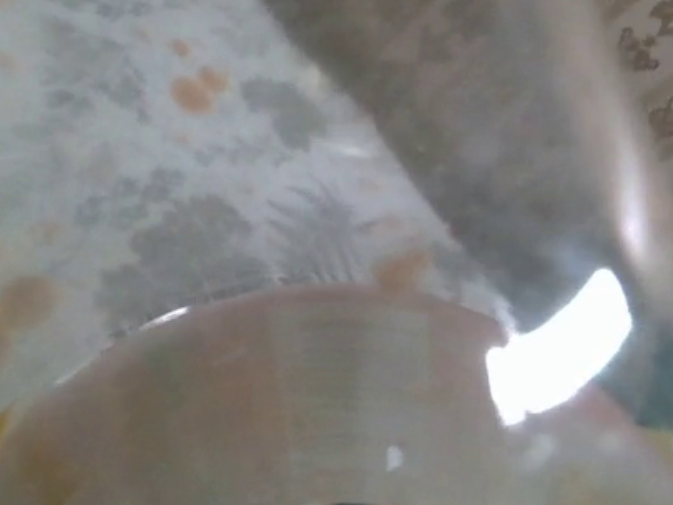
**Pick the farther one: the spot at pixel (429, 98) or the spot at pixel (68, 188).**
spot at pixel (429, 98)

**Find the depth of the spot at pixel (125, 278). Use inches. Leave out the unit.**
15.9

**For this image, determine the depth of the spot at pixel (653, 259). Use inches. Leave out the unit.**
26.0

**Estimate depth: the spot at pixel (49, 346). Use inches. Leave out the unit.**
13.9

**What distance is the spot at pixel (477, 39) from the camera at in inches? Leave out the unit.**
26.7

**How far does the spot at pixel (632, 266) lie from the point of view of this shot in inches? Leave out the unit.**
26.4

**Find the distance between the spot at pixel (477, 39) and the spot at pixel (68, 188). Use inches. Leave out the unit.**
18.1

